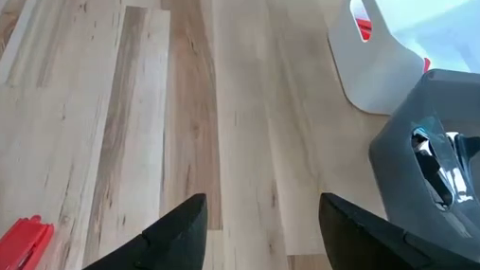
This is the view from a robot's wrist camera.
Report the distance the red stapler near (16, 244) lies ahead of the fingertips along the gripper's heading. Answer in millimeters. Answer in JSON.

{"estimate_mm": 41}

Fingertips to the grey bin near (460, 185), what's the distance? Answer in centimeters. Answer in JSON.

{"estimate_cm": 13.8}

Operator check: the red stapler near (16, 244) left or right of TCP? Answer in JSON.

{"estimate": "left"}

